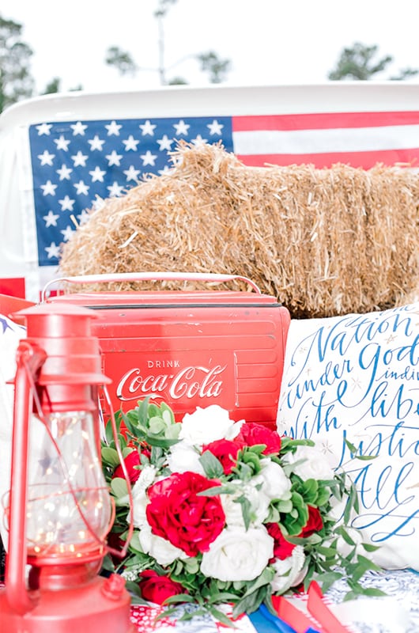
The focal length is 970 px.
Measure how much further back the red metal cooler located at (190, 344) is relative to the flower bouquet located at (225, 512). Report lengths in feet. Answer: 1.2 feet
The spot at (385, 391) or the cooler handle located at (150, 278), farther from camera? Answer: the cooler handle located at (150, 278)
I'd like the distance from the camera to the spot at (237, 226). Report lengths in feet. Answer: 7.4 feet
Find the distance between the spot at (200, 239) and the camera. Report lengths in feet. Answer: 7.3 feet
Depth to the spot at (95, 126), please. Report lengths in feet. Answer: 8.3 feet
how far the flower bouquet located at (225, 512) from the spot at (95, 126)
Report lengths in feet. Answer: 4.9 feet
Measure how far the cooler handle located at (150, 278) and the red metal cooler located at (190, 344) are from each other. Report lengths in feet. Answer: 0.6 feet
